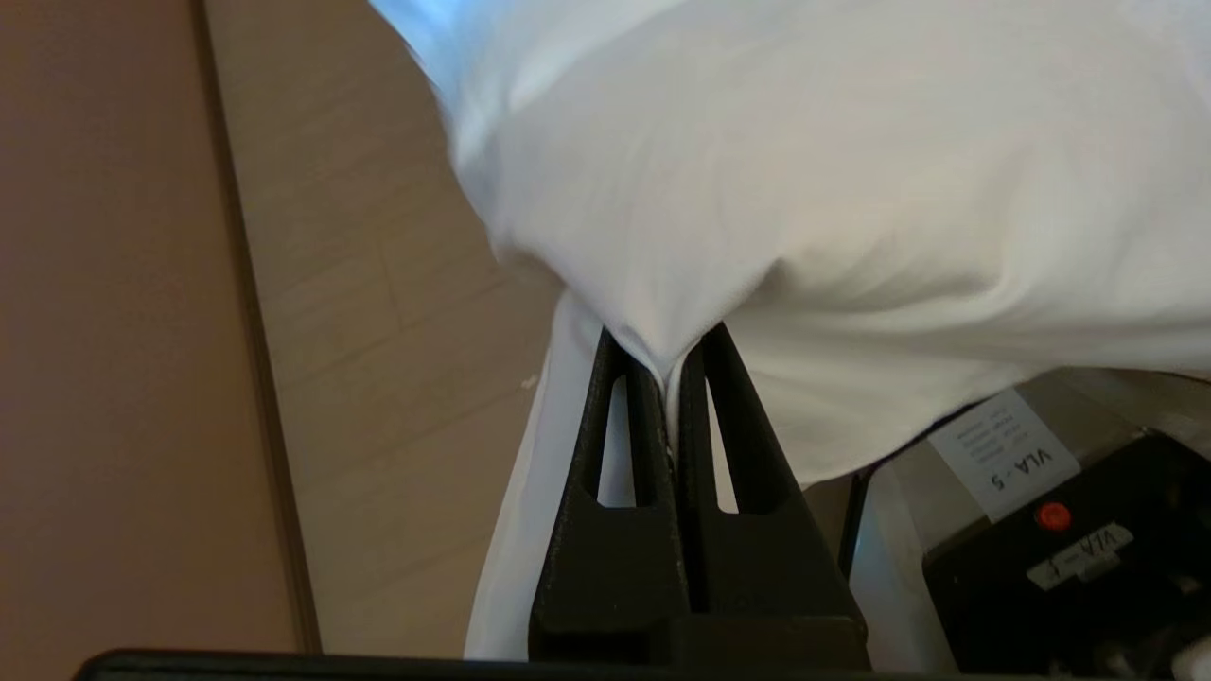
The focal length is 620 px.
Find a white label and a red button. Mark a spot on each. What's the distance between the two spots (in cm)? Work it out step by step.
White label: pixel (1007, 457), depth ~ 63.9 cm
Red button: pixel (1053, 516), depth ~ 60.7 cm
Difference in the image plane ~ 6.0 cm
Depth difference = 63.9 - 60.7 = 3.2 cm
Straight-line distance = sqrt(difference in the image plane**2 + depth difference**2) = sqrt(6.0**2 + 3.2**2) = 6.8 cm
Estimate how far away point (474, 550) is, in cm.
96.1
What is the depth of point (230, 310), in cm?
114.3
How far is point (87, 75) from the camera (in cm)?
106.6
